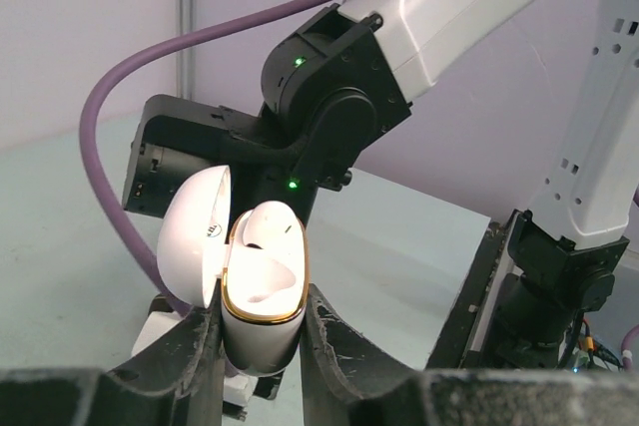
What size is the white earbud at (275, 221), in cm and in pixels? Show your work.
Real span ≈ 1.7 cm
Edge pixels: (242, 232), (295, 215)
Apparent span = √((295 - 242)² + (232 - 215)²) = 56 px
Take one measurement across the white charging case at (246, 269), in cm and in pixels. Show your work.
Real span ≈ 4.8 cm
Edge pixels: (179, 190), (299, 331)
Apparent span = √((299 - 179)² + (331 - 190)²) = 185 px
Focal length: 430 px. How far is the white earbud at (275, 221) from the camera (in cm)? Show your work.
Depth = focal length · real span / apparent span = 430 · 1.7 / 56 = 13.1 cm
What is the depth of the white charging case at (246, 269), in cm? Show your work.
Depth = focal length · real span / apparent span = 430 · 4.8 / 185 = 11.2 cm
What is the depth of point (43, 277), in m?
0.47
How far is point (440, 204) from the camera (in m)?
0.71
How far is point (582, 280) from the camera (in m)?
0.38
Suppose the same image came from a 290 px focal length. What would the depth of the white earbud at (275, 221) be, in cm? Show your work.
Depth = focal length · real span / apparent span = 290 · 1.7 / 56 = 8.8 cm
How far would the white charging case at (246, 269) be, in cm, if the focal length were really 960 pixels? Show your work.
Depth = focal length · real span / apparent span = 960 · 4.8 / 185 = 24.9 cm
